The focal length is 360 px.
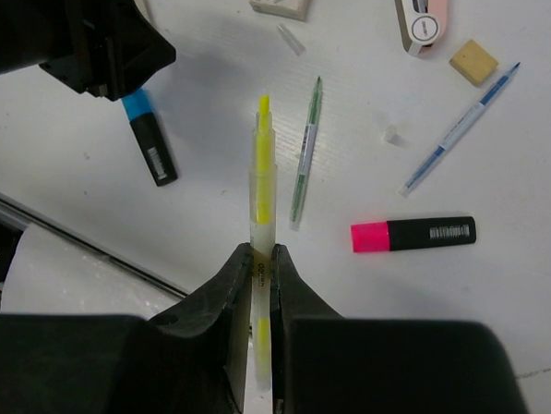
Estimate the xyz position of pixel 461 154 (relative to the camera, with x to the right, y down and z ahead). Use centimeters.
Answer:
(16.4, -4.6, 31.6)

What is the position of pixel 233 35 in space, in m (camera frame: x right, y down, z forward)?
(-0.042, -0.170, 0.358)

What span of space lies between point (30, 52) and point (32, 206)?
0.253 metres

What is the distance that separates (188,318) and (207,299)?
13 mm

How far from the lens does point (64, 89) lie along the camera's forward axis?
0.400 metres

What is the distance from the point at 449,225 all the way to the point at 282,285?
0.257 m

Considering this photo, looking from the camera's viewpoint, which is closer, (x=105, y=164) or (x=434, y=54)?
(x=434, y=54)

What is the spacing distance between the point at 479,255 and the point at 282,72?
0.805ft

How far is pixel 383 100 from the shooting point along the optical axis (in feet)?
1.081

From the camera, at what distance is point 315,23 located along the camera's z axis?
13.43 inches

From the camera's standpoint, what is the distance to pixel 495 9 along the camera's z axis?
0.309 metres

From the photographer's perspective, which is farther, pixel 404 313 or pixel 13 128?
pixel 13 128

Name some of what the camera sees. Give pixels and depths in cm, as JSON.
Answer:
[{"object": "light-blue pen", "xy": [461, 128], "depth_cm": 31.1}, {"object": "pink-and-white stapler", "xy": [421, 16], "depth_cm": 29.7}, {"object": "thin yellow pen", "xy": [261, 186], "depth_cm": 12.8}, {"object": "pink-and-black highlighter", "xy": [415, 234], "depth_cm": 31.2}, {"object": "beige eraser", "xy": [473, 63], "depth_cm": 30.3}, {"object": "green pen", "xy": [305, 154], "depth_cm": 34.2}]

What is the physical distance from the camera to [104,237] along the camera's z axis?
39.5 centimetres

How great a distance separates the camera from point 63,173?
1.324ft

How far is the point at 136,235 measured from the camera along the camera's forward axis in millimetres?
386

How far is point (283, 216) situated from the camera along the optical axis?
1.152 ft

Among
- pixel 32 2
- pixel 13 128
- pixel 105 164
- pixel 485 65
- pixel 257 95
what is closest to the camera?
pixel 32 2
